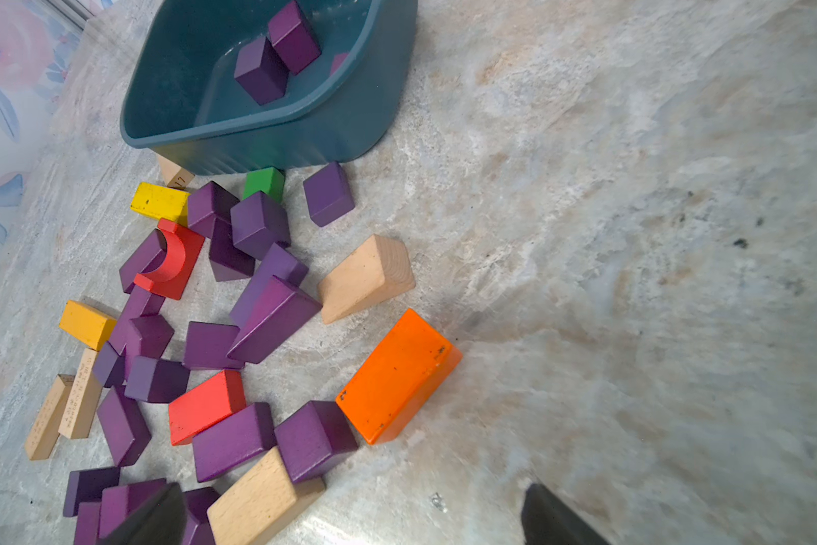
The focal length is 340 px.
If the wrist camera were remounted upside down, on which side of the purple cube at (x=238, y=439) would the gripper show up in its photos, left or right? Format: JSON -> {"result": "left"}
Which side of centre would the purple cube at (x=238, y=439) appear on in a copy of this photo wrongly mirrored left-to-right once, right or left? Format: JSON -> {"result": "right"}
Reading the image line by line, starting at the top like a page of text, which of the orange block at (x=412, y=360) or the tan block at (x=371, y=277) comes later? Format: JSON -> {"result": "the orange block"}
